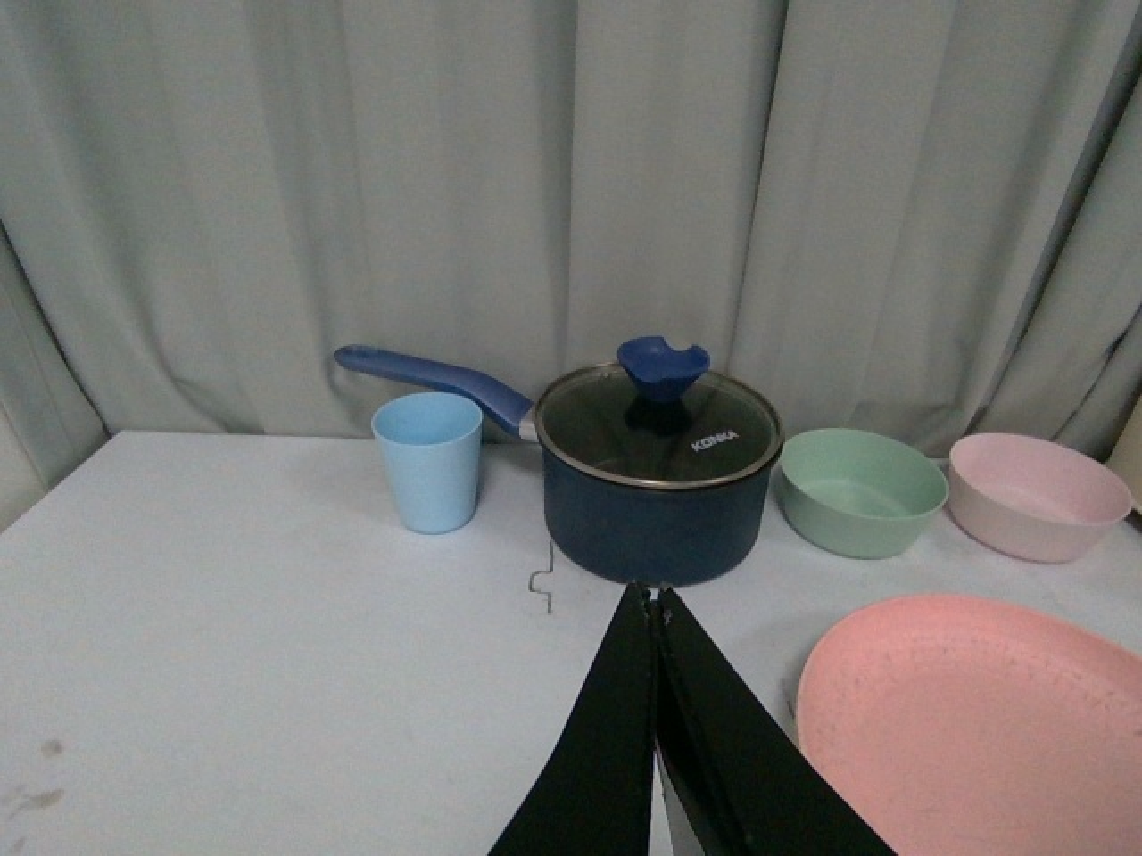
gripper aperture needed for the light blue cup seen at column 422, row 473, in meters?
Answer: 0.066 meters.
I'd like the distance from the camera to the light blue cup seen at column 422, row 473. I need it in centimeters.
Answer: 48.6 centimeters.
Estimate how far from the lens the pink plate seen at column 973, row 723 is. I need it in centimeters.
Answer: 38.6 centimeters.
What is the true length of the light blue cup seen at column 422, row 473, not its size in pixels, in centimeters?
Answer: 10.3 centimeters.
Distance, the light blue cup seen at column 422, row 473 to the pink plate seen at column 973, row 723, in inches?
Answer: 14.2 inches.
